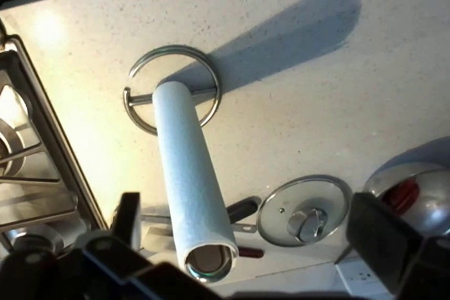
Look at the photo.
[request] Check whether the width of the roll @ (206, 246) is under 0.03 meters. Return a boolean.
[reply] False
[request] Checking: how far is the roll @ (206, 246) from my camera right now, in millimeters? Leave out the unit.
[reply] 318
